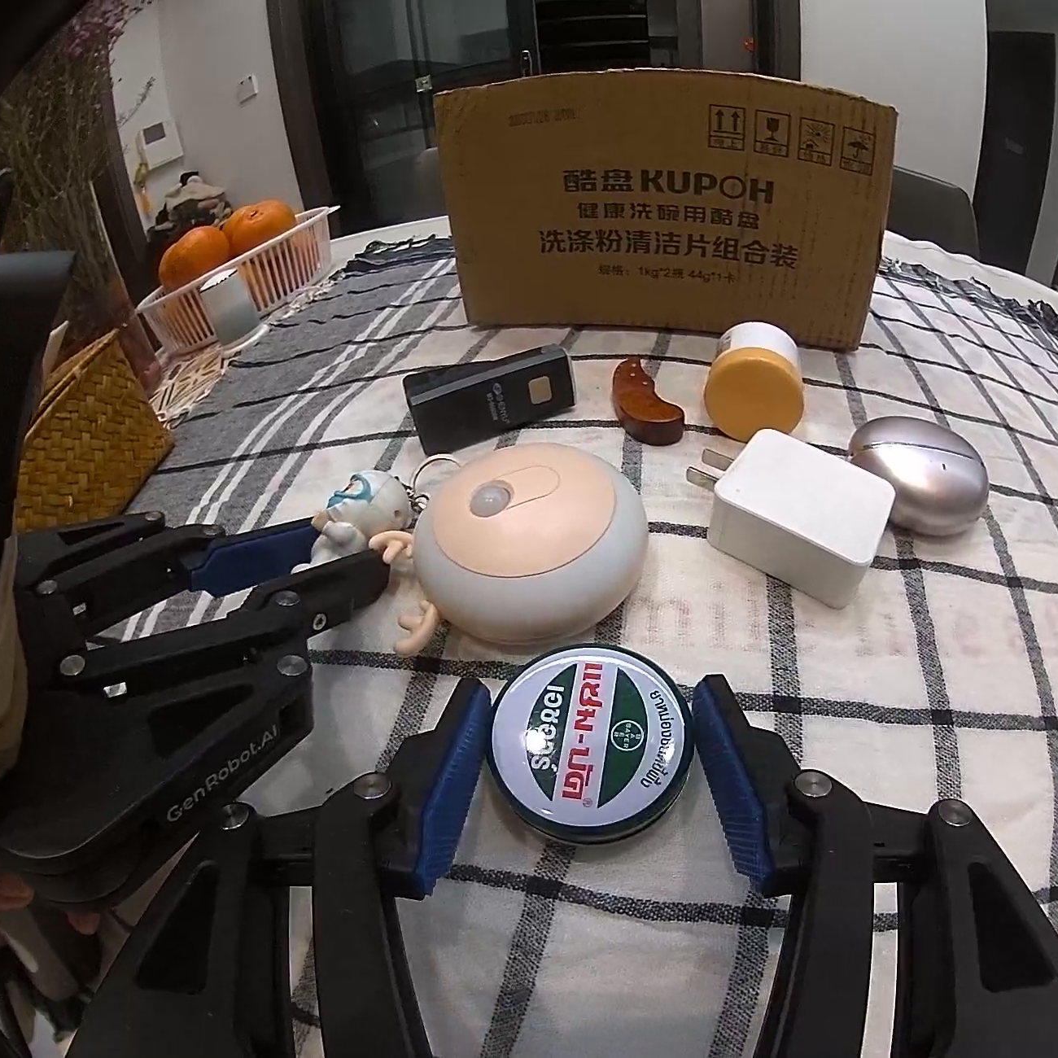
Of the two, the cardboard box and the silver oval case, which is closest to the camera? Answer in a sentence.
That's the silver oval case.

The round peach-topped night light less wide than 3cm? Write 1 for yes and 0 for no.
0

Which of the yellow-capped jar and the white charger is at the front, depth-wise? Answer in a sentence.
The white charger is the nearer one.

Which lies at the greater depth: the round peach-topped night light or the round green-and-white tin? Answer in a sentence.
The round peach-topped night light is further.

